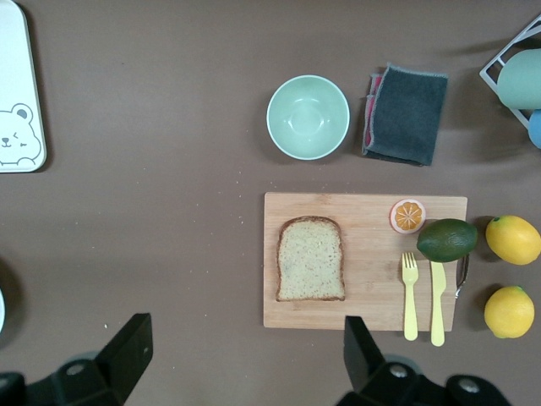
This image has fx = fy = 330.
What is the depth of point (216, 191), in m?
0.550
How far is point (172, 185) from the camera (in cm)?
55.0
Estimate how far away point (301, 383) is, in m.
0.604
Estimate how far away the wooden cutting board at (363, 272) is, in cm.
57.5
